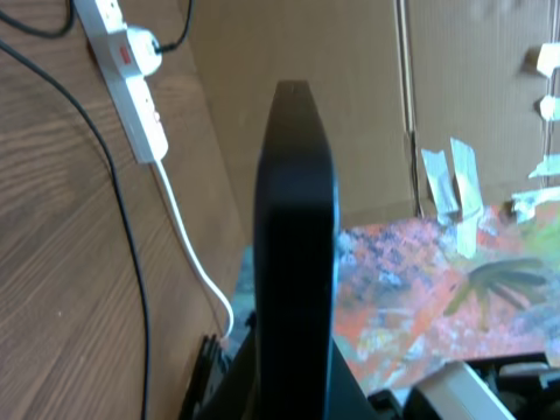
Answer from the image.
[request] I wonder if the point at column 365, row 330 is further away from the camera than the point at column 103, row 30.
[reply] yes
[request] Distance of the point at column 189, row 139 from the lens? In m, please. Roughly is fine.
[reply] 0.69 meters
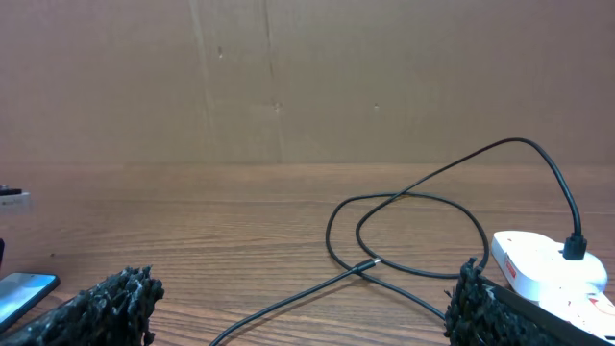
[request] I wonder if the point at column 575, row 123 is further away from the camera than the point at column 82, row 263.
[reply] yes
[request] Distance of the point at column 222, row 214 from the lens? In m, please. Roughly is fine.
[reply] 0.49 meters
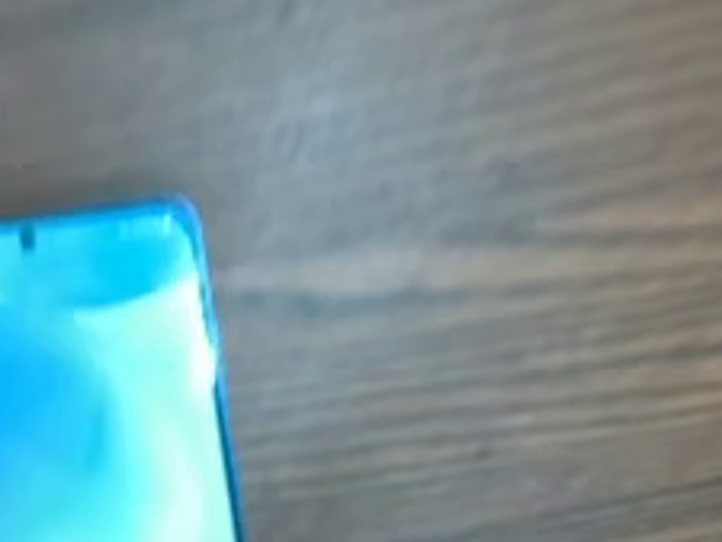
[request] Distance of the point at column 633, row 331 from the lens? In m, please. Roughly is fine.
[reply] 0.27 meters
